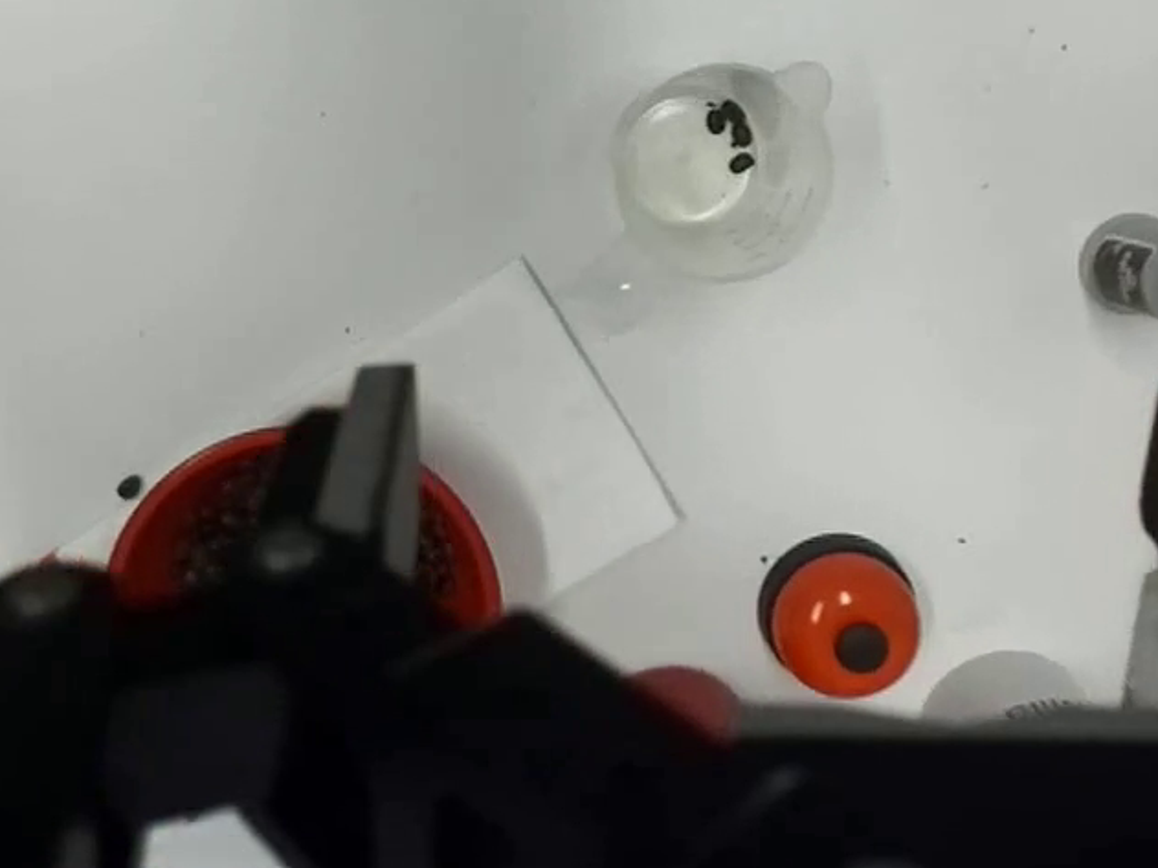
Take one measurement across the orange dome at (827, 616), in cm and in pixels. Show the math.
True size ~ 7.2 cm
Opposite edges: (758, 616), (920, 616)
Size in the image = 920 - 758 = 162 px
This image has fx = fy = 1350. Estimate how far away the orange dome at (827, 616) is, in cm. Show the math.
Depth = focal length * true size / size in the image = 1350 * 7.2 / 162 = 60.0 cm
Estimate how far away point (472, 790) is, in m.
0.089
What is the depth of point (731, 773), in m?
0.087
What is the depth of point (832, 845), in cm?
7.8
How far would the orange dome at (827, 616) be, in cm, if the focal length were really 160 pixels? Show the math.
Depth = focal length * true size / size in the image = 160 * 7.2 / 162 = 7.1 cm
